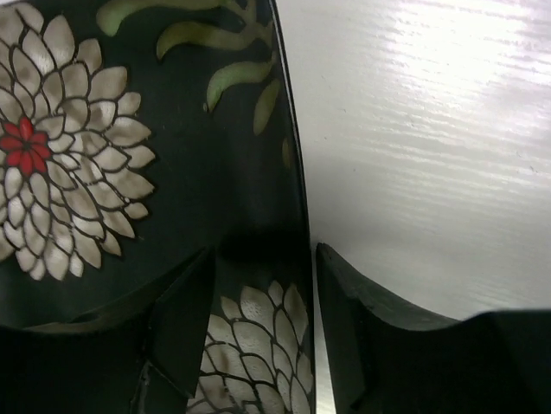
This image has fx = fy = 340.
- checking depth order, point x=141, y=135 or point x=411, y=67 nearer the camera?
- Point x=411, y=67 is closer.
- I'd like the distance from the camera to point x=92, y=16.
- Depth: 13.2 cm.
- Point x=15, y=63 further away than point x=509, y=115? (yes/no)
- yes
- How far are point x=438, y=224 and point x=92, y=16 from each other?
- Estimated: 15.7 cm.
